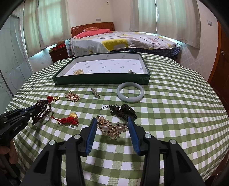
- Say the depth of the checked tablecloth located at (171, 100).
- It's about 18.7 centimeters away.
- Which is nearer to the camera, would you say: the spot at pixel (101, 65) or the spot at pixel (109, 37)?
- The spot at pixel (101, 65) is in front.
- In three-dimensional space, how far apart are the checked tablecloth located at (171, 100) and the spot at pixel (151, 40)?
- Straight line: 100.7 centimeters.
- the depth at the spot at pixel (115, 103)?
- It's about 19.7 centimeters away.
- what depth is the spot at pixel (174, 41) at
- 98.8 centimeters from the camera.
